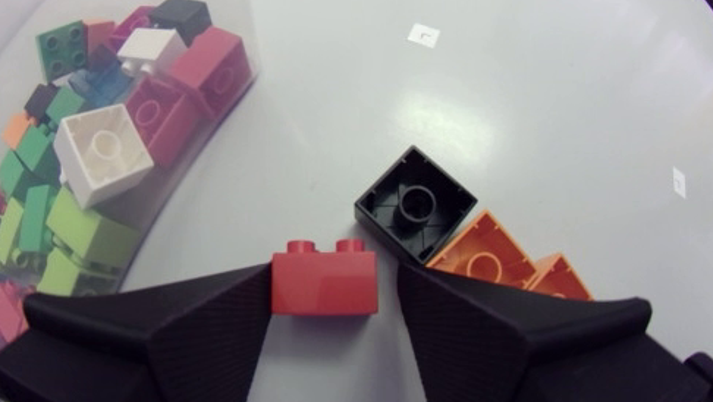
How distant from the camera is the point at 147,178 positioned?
0.365 ft

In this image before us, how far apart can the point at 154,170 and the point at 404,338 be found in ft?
0.385

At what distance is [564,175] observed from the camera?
0.141 m

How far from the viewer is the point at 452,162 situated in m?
0.142

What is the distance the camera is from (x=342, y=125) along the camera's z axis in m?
0.148

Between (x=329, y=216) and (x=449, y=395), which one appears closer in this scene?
(x=449, y=395)

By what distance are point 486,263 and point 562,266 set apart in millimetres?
32

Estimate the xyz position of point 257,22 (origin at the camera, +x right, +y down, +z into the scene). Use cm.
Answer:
(-5.8, -10.5, 17.0)

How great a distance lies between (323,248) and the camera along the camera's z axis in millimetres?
131

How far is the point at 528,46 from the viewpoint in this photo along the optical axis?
0.167 metres

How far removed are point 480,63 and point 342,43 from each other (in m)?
0.076

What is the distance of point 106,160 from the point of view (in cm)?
8.5

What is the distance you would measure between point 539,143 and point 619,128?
0.069 meters

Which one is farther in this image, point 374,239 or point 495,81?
point 495,81

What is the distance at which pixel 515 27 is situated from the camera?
6.74 inches

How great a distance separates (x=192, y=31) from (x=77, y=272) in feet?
0.318

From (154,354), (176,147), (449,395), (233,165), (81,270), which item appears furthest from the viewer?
(233,165)

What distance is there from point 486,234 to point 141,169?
12.9 centimetres

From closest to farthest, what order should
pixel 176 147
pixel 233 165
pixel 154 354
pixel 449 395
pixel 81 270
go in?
1. pixel 154 354
2. pixel 449 395
3. pixel 81 270
4. pixel 176 147
5. pixel 233 165

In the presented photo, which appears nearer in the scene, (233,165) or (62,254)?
(62,254)

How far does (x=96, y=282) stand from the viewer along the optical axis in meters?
0.100

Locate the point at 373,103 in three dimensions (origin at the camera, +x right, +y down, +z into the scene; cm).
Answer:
(0.8, -4.6, 15.2)

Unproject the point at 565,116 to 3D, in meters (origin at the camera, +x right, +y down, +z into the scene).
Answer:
(0.114, -0.044, 0.151)
